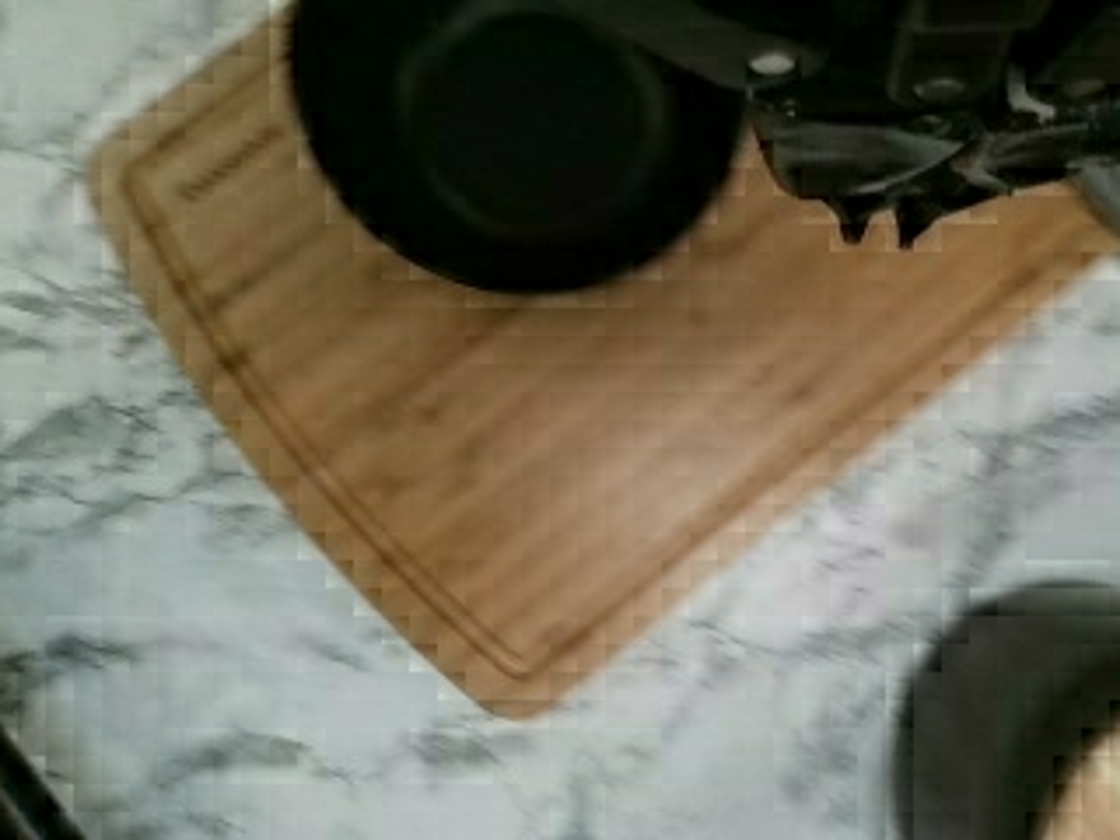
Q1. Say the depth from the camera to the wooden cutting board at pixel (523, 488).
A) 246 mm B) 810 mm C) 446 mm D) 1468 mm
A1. C

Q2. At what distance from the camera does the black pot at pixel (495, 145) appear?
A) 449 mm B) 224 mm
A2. A

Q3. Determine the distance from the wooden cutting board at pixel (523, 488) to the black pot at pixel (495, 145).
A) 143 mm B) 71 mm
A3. A

